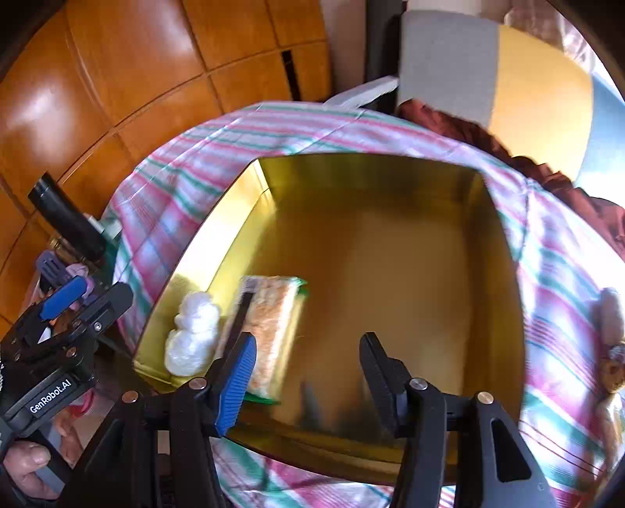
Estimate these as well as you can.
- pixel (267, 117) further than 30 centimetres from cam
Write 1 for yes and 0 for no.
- 1
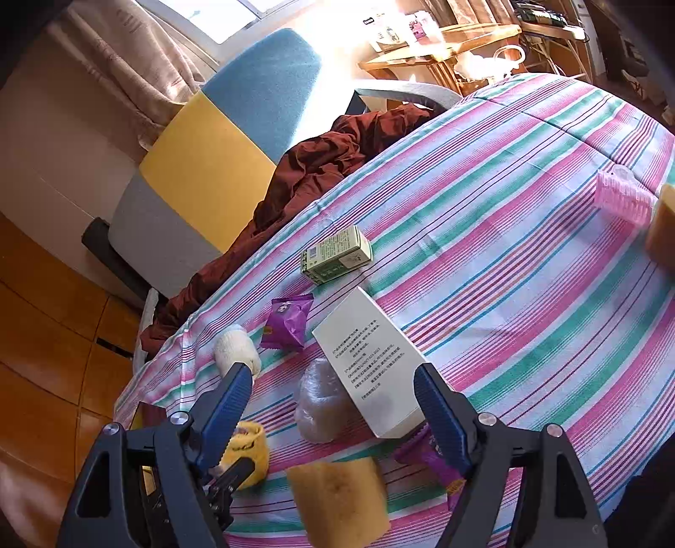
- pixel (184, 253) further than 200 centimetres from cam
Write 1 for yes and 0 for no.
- 0
